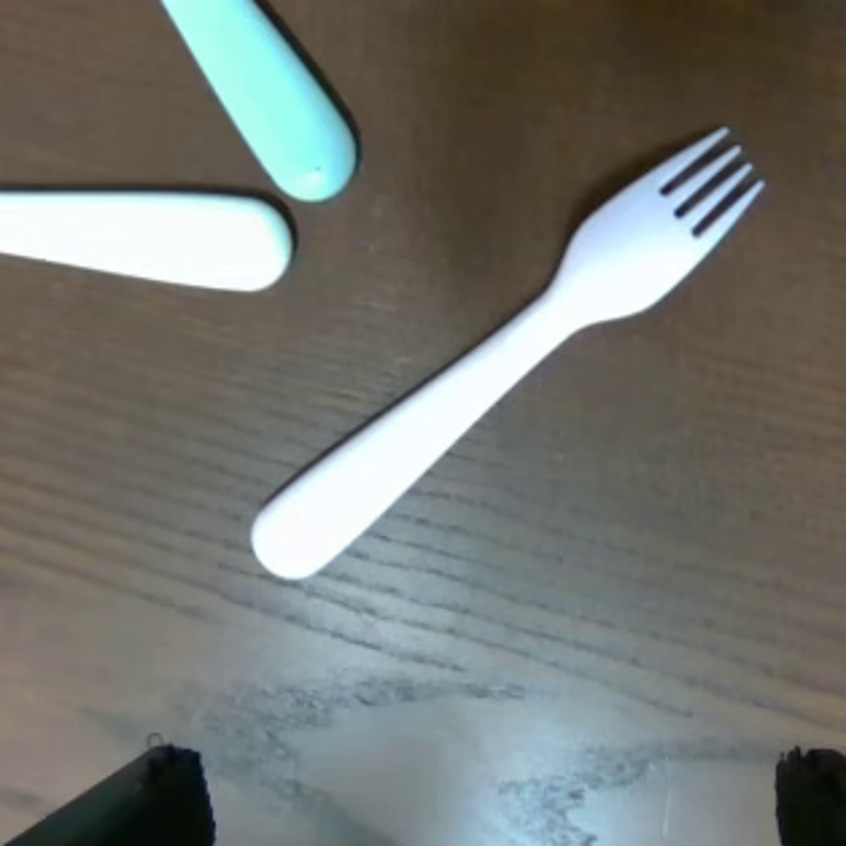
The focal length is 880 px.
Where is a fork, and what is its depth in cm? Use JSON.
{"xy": [647, 238], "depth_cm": 20.9}
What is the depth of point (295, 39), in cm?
20.9
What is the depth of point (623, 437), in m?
0.229
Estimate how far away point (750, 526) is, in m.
0.233
